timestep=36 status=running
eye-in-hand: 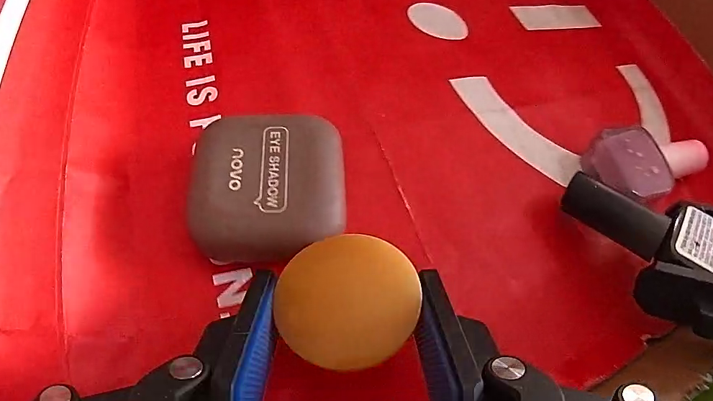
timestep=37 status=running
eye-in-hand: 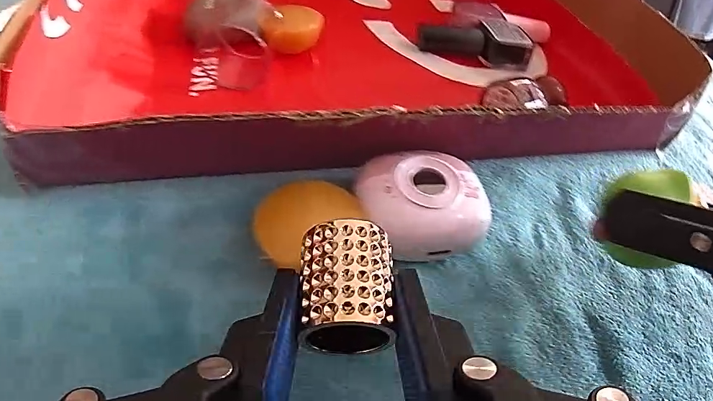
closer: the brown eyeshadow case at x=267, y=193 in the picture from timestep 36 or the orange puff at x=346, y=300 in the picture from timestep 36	orange puff
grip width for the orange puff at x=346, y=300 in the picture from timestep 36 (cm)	3.7
